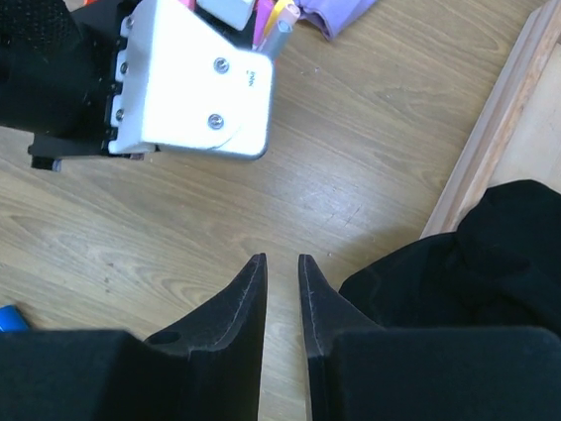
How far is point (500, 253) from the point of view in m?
0.299

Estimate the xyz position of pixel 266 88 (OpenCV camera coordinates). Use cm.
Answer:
(-0.5, -4.3, 13.9)

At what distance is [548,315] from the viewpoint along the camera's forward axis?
0.821 ft

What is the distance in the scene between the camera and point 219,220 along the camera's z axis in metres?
0.399

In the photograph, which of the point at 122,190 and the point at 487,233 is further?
the point at 122,190

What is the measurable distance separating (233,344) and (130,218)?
0.350 meters

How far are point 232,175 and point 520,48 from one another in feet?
1.080

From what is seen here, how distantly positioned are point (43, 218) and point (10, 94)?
0.886 ft

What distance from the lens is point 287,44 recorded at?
1.302 ft

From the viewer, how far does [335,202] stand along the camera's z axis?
1.332ft

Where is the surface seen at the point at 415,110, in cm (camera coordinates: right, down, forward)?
(14.4, -10.7, 40.8)

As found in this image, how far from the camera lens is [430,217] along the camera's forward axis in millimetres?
413

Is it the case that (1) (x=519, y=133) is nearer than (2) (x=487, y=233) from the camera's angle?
No

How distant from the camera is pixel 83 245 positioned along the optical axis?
1.284 ft

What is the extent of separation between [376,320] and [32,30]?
0.280 meters

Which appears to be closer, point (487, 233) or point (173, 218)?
point (487, 233)

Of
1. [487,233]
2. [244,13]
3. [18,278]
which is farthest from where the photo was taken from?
[18,278]

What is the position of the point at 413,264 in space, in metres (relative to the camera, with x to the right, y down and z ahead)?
(0.114, 0.047, 0.327)

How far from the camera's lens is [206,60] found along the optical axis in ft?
0.434

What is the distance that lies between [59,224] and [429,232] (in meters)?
0.372

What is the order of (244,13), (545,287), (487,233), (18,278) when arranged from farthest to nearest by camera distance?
(18,278)
(487,233)
(545,287)
(244,13)

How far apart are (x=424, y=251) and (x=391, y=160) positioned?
0.116 metres

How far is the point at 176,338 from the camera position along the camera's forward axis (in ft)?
0.246
